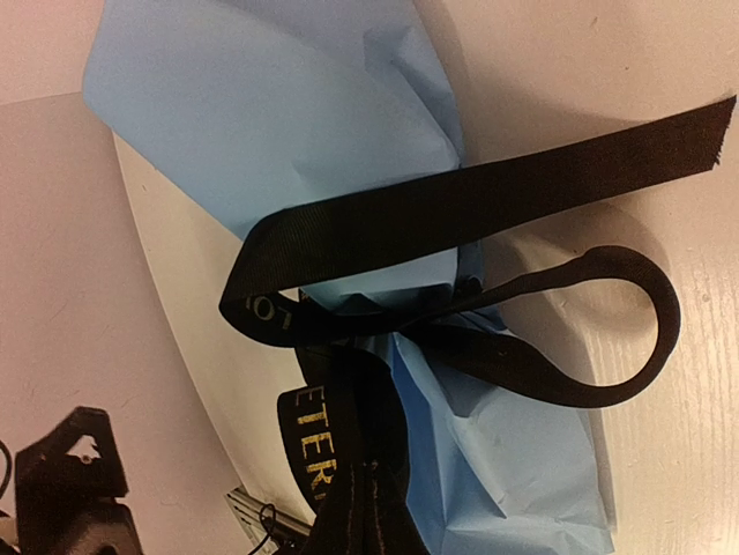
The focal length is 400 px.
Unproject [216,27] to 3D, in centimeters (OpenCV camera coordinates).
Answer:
(-4.6, -7.9, 10.3)

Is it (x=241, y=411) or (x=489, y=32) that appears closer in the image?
(x=489, y=32)

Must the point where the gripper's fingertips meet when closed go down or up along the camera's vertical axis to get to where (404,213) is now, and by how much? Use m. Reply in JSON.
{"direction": "up", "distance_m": 0.072}

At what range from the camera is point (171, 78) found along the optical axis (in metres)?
0.12

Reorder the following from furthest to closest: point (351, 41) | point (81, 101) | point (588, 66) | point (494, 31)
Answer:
point (81, 101) → point (494, 31) → point (588, 66) → point (351, 41)

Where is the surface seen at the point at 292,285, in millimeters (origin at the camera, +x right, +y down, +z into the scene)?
(-22, 2, 125)

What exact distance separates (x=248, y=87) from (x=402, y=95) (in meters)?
0.05

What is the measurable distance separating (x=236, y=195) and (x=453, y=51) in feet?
0.42

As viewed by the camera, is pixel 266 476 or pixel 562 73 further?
pixel 266 476

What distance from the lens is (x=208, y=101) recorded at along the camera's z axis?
11.6 centimetres

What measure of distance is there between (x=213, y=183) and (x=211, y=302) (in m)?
0.33

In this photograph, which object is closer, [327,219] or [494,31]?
[327,219]

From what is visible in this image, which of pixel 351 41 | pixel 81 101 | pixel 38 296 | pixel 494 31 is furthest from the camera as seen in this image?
pixel 81 101

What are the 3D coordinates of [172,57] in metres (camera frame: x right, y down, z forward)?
(-0.064, -0.074, 0.110)

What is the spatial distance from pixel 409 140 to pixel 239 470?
0.62 metres

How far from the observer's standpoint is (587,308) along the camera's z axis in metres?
0.17

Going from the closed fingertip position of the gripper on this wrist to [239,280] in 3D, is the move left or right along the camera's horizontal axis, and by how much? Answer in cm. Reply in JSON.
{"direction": "left", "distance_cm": 4.2}

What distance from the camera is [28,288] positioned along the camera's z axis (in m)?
0.44

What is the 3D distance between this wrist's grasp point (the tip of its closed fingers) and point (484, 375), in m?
0.07

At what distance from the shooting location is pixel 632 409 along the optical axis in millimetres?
160

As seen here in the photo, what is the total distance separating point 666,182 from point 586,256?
0.160 feet

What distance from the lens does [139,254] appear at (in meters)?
0.57

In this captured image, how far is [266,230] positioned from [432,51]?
0.09 metres

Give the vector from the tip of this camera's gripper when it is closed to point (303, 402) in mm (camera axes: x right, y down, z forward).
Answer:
(-20, -13, 23)

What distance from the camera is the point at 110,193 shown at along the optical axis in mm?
550

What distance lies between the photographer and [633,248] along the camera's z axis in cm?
14.4

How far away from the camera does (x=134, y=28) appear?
0.11 meters
